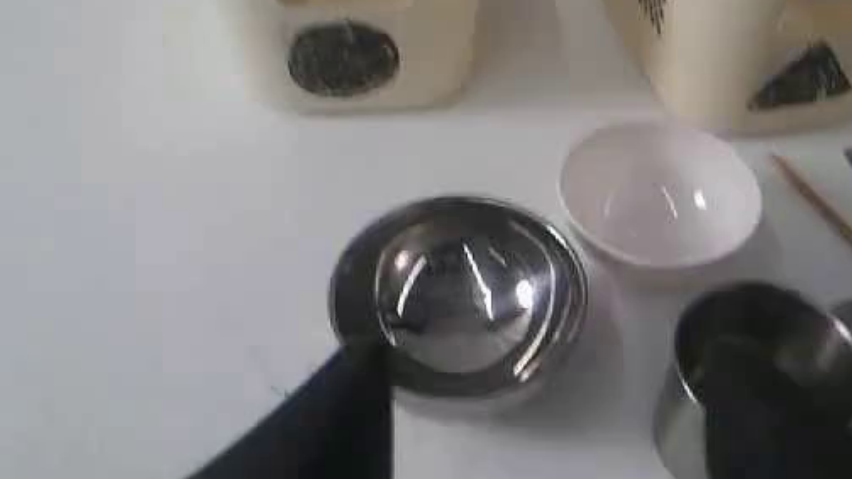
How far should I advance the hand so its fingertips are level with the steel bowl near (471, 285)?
0.275 m
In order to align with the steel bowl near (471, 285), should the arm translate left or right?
left
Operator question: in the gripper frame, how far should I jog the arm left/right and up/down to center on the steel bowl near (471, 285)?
left: 0.036 m; down: 0.130 m
